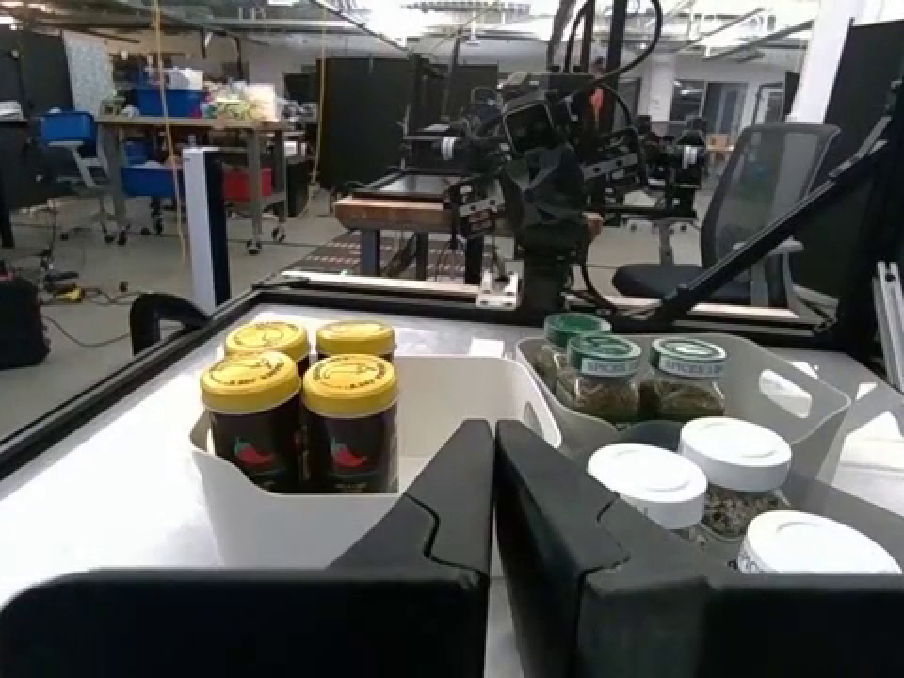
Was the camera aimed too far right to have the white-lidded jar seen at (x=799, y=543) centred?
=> No
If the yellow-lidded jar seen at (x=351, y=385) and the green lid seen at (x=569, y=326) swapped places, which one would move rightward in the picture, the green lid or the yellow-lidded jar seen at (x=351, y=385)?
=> The yellow-lidded jar
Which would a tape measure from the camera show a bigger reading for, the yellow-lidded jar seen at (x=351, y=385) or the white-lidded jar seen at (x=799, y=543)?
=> The yellow-lidded jar
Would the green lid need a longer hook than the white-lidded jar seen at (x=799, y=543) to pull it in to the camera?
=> Yes
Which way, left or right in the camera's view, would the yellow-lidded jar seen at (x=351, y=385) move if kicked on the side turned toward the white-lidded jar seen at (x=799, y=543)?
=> Left
